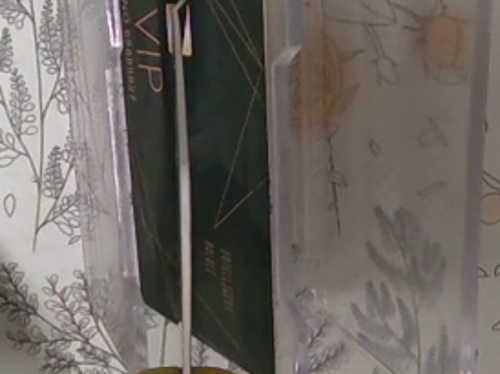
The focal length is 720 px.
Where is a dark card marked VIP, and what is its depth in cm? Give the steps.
Pixel: (229, 115)
Edges: (132, 184), (269, 179)
Size in pixels = sqrt((269 - 132)^2 + (184 - 179)^2) = 137 px
Actual size: about 3.0 cm
Depth = focal length * actual size / size in pixels = 720 * 3.0 / 137 = 15.8 cm
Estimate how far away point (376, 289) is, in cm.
20.0
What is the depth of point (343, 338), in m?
0.20
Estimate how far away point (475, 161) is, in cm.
19.0
